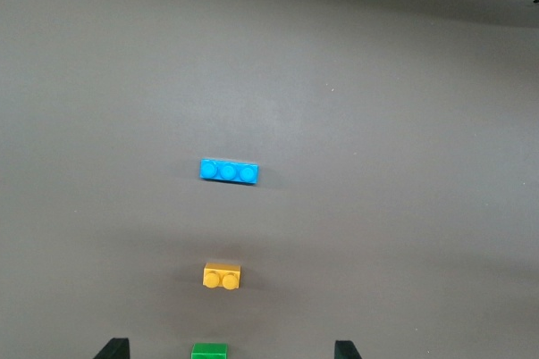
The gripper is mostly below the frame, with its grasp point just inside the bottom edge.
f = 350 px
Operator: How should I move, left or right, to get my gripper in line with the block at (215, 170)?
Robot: left
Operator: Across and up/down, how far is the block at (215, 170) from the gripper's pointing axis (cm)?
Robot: 5.5 to the left, then 10.2 up
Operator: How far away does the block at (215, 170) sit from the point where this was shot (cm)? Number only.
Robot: 56.6
